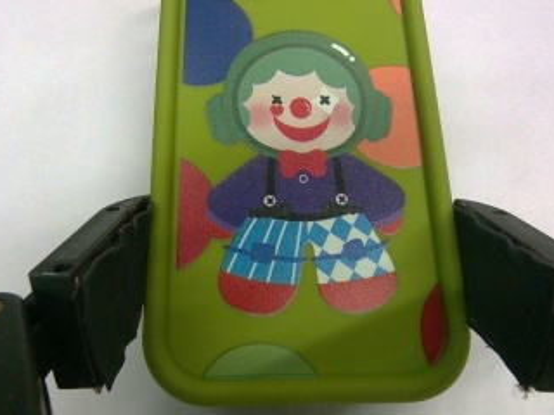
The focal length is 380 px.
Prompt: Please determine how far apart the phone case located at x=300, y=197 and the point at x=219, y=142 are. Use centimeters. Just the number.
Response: 2.3

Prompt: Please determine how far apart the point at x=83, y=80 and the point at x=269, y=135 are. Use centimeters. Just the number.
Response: 11.3

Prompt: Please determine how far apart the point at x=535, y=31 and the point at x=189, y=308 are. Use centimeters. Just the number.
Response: 17.8

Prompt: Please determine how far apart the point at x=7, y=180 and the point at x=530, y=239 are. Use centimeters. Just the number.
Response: 17.0

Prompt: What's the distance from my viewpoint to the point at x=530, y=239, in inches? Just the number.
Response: 2.8

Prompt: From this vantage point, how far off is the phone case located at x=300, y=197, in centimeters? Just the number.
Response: 8.6

